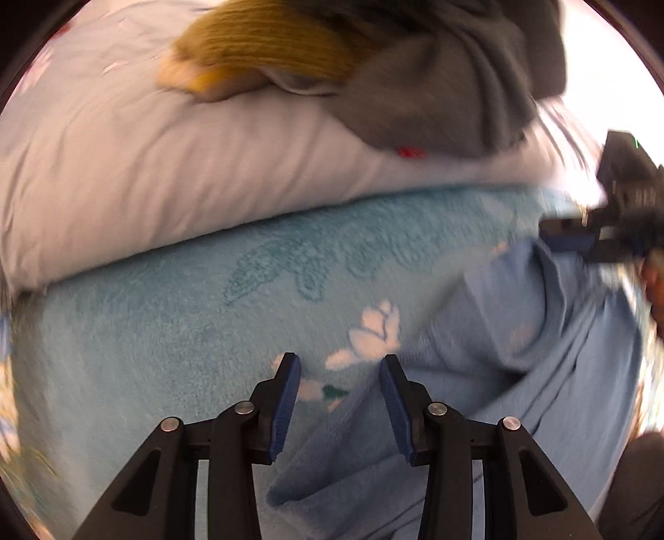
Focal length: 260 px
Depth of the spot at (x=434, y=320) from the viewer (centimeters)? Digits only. 12.8
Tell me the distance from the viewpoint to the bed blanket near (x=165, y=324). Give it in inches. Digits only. 4.8
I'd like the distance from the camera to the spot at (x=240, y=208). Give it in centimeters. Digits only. 13.2
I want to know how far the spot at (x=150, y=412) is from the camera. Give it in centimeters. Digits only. 10.2
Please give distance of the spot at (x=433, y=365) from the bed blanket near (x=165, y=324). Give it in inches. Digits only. 5.9
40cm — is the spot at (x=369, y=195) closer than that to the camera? Yes
